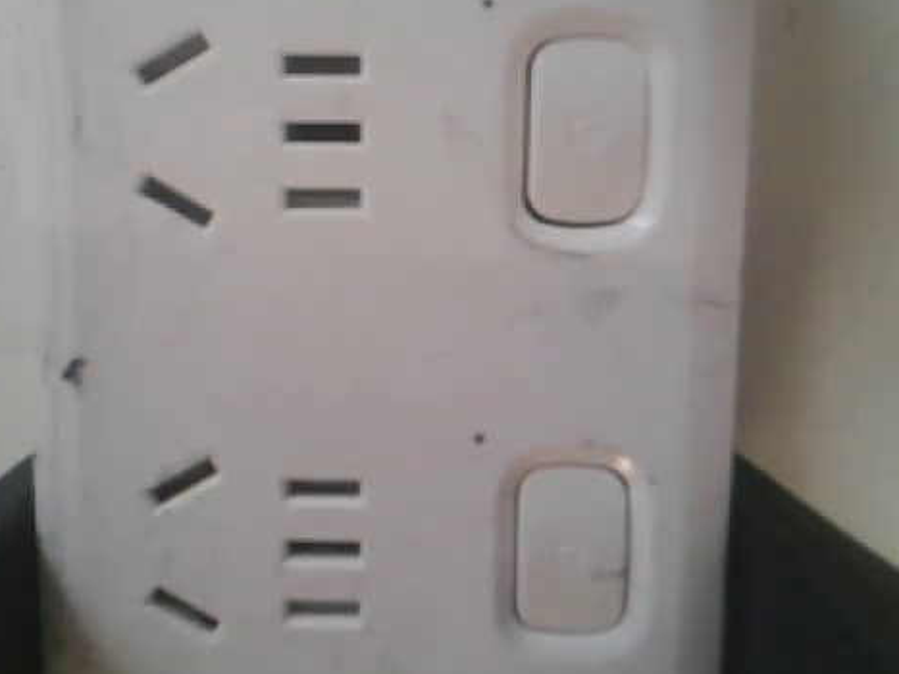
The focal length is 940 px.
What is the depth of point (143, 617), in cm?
9.4
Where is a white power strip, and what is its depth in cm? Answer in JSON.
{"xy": [385, 468], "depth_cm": 9.0}
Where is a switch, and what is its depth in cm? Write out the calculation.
Pixel: (588, 128)
Endpoints: (582, 227), (590, 38)
Size in the image = √((590 − 582)² + (227 − 38)²) = 189 px
Actual size ≈ 1.7 cm
Depth = focal length × actual size / size in the image = 940 × 1.7 / 189 = 8.5 cm
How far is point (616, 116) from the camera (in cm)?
8.4
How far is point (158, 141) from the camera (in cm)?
8.7
